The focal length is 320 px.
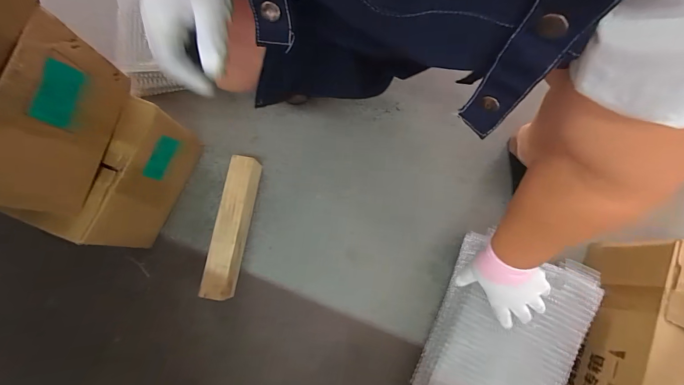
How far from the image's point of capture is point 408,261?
2.244 ft

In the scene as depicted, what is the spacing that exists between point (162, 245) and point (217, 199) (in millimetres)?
142

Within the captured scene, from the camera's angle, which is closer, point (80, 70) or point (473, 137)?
point (80, 70)

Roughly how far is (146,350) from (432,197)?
2.162 feet

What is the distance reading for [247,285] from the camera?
659 mm

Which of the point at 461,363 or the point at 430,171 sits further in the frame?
the point at 430,171

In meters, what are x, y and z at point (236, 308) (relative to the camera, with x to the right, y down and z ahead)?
(-0.213, 0.235, 0.645)

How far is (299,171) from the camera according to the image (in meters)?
0.72

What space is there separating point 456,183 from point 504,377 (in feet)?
1.23

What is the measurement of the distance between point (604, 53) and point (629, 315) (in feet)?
1.81

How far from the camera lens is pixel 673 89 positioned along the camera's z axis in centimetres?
14.3

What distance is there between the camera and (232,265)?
0.61 meters

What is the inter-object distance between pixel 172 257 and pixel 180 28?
53.1cm

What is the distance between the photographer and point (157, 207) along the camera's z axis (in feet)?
2.01

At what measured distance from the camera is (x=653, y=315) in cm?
48.0

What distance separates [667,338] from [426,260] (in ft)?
1.22

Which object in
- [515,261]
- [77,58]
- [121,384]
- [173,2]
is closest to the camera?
[173,2]

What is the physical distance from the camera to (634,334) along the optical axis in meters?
0.49

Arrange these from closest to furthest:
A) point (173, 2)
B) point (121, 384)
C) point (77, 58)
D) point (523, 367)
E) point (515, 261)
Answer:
point (173, 2) < point (515, 261) < point (77, 58) < point (523, 367) < point (121, 384)

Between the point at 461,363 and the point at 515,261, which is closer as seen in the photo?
the point at 515,261

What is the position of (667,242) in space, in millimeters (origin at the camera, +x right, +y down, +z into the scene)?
(509, 79, 499)

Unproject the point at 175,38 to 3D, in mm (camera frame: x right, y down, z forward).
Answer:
(-140, -130, 269)

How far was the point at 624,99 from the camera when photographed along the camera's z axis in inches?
6.50
